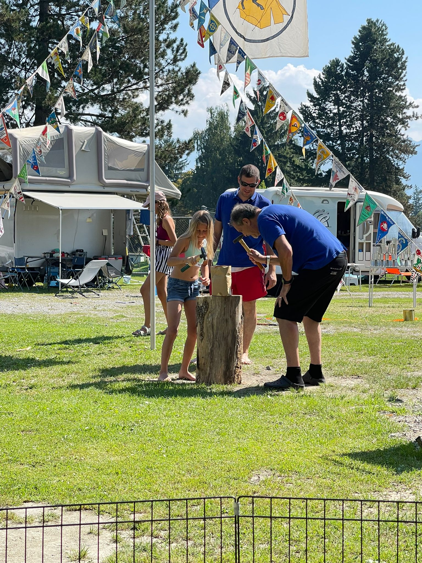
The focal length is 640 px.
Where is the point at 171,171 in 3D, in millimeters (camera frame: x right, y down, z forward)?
(-4329, -12029, 70000)

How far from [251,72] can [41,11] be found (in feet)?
62.2

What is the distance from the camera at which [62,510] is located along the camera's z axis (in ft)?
9.46

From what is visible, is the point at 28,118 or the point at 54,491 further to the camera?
the point at 28,118

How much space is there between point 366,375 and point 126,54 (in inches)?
832

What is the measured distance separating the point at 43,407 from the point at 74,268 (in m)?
12.5

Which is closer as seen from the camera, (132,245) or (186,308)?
(186,308)

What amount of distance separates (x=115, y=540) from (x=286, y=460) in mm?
1266

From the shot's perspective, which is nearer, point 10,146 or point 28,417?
point 28,417

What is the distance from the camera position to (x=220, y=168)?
5988 centimetres

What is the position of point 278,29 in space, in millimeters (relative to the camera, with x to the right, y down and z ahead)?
(887, -3316, 8445)

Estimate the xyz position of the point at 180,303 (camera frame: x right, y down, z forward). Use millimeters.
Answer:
(-278, 199, 5930)

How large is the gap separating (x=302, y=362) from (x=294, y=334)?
144 centimetres

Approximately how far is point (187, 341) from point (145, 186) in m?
13.2

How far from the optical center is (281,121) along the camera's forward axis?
8.22 m

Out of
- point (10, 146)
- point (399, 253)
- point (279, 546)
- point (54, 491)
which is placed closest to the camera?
point (279, 546)

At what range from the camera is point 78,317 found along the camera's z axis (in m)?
11.0

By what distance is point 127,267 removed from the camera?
19875 millimetres

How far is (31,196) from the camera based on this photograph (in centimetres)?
1622

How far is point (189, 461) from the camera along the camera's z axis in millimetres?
3701

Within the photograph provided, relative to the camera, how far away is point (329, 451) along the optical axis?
153 inches

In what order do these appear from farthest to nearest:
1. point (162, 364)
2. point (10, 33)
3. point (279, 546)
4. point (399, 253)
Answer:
1. point (10, 33)
2. point (399, 253)
3. point (162, 364)
4. point (279, 546)

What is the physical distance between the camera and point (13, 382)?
5992 mm
